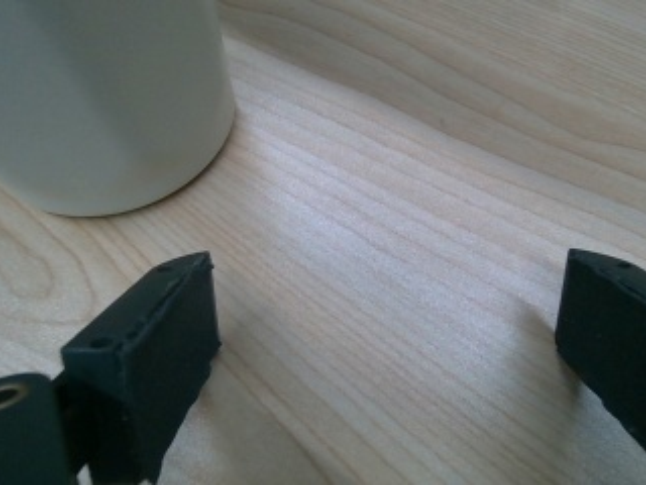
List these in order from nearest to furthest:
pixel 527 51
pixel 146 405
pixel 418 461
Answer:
pixel 146 405
pixel 418 461
pixel 527 51

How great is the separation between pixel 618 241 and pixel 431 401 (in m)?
0.067

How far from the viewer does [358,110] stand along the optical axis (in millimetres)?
138

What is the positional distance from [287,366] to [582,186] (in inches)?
3.73

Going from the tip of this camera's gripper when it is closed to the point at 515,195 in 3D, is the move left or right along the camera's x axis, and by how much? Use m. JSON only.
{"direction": "right", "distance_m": 0.038}

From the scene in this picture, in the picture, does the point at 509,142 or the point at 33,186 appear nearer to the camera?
the point at 33,186

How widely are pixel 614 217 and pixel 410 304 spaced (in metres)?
0.063

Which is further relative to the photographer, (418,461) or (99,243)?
(99,243)

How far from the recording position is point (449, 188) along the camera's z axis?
0.122 m

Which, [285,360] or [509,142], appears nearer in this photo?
[285,360]

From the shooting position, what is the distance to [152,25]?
0.087 metres

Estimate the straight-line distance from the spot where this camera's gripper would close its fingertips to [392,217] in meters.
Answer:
0.015

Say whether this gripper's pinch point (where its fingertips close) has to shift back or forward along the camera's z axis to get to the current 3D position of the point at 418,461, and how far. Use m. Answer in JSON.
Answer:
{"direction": "back", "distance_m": 0.022}

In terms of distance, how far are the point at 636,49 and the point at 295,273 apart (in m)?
0.144

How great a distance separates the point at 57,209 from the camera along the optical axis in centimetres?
11.7

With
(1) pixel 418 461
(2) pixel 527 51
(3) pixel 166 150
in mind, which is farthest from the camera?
(2) pixel 527 51

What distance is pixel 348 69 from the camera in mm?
147

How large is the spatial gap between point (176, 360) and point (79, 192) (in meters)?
0.060

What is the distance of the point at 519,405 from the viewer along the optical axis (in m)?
0.093

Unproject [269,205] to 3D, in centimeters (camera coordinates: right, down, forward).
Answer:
(-1.4, -1.0, 12.2)

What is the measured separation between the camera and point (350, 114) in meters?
0.137

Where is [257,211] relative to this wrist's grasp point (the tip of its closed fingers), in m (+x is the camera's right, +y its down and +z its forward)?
(-0.034, -0.015, 0.010)

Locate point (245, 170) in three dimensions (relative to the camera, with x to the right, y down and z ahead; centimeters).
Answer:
(-2.2, -2.1, 12.8)

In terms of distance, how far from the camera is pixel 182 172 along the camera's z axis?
4.70 inches

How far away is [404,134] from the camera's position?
0.132 metres

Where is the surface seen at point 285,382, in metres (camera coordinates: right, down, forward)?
(-0.008, 0.031, 0.099)

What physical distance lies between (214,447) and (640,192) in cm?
12.9
